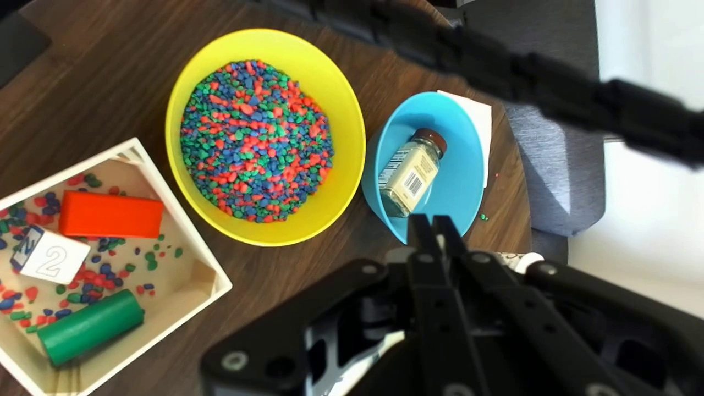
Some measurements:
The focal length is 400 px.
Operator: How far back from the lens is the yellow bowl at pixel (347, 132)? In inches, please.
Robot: I'd estimate 15.3 in.
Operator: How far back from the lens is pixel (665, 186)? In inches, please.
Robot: I'd estimate 60.9 in.
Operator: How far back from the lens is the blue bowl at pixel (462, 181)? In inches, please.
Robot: I'd estimate 19.8 in.
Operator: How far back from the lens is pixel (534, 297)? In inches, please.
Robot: I'd estimate 3.9 in.
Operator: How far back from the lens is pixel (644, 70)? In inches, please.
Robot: I'd estimate 59.4 in.
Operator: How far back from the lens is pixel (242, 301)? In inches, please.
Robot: I'd estimate 15.3 in.
